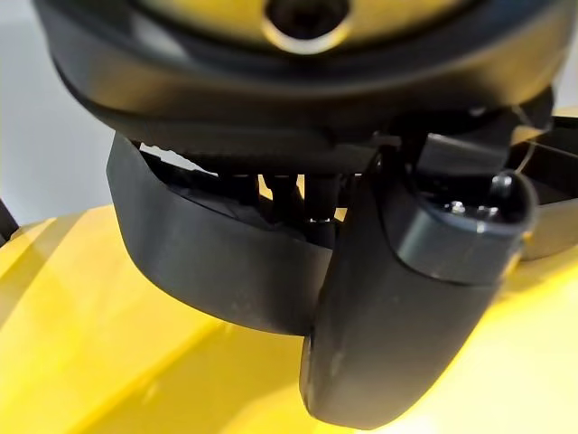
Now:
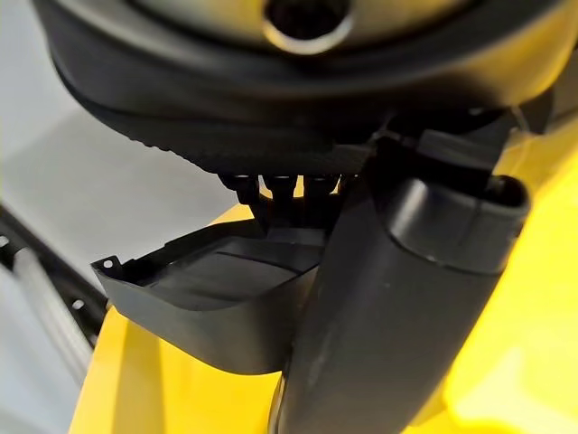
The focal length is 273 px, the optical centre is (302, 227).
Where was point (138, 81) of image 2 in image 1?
on the gripper
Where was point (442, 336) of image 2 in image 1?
on the gripper
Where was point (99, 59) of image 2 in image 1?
on the gripper
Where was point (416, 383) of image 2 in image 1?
on the gripper
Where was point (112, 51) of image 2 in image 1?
on the gripper
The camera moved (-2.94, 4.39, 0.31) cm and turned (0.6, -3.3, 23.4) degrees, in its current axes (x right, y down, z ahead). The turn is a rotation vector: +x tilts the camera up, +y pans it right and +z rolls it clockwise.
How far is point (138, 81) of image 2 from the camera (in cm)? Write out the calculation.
Same point in image 1: it moves with the camera, so can't triangulate
Depth ≈ 4.7 cm
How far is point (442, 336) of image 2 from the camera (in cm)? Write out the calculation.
Same point in image 1: it moves with the camera, so can't triangulate
Depth ≈ 5.7 cm
